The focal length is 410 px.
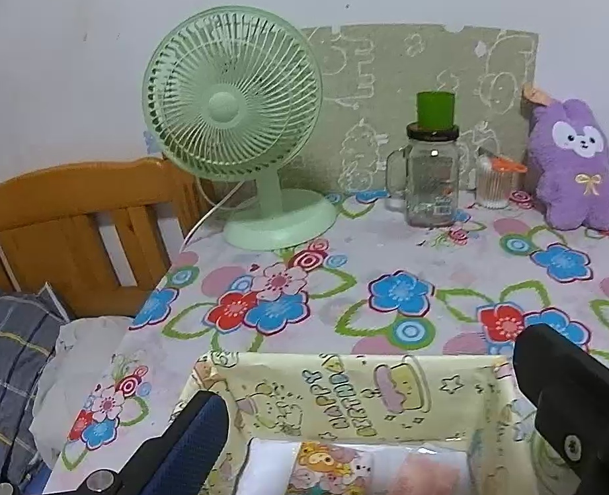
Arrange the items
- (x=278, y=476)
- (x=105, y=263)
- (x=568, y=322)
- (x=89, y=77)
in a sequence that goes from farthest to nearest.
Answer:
(x=105, y=263) → (x=89, y=77) → (x=568, y=322) → (x=278, y=476)

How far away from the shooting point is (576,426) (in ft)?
0.180

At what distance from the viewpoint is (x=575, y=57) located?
20.23 inches

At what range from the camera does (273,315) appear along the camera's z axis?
0.447 meters

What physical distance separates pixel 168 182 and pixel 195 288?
11.06 inches

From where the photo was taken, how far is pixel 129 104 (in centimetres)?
68.4

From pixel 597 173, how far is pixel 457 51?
0.951ft

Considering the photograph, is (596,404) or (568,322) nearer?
(596,404)

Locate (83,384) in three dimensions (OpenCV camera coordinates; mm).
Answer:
(-322, 179, 492)

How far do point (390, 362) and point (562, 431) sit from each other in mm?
176

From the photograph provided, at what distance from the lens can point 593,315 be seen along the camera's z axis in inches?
13.93

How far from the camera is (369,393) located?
243 millimetres

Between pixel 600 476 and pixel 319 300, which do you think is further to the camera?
pixel 319 300

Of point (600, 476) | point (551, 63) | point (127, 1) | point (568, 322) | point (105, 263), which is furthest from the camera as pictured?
point (105, 263)

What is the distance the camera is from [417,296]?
0.434 metres

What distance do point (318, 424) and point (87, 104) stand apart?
74.1 cm

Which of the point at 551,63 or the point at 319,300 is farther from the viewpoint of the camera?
the point at 551,63

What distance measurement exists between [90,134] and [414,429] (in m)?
0.782

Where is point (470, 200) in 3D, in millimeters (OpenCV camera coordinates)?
(270, -81, 628)

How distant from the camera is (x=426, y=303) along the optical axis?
0.421 metres

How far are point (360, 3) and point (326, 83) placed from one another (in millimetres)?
142

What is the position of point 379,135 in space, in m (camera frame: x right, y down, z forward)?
(0.120, -0.188, 0.655)

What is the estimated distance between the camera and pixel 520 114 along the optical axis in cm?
58.8
